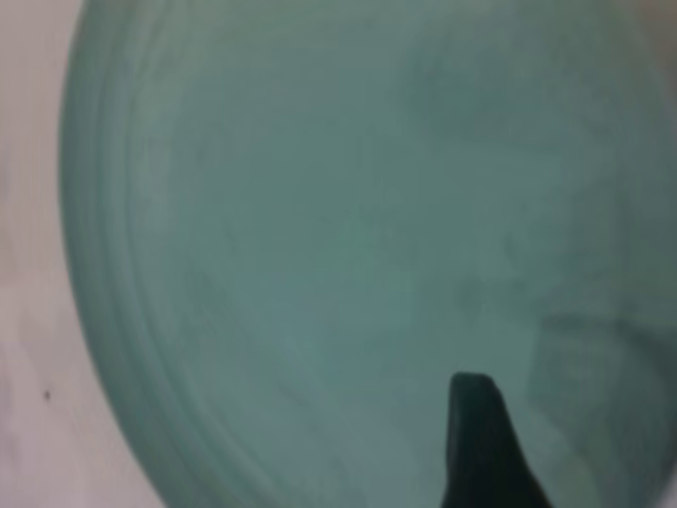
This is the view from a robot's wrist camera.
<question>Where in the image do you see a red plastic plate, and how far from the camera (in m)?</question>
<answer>Red plastic plate not visible.</answer>
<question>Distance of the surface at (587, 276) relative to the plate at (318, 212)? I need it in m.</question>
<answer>0.068 m.</answer>
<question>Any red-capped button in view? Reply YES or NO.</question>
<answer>NO.</answer>
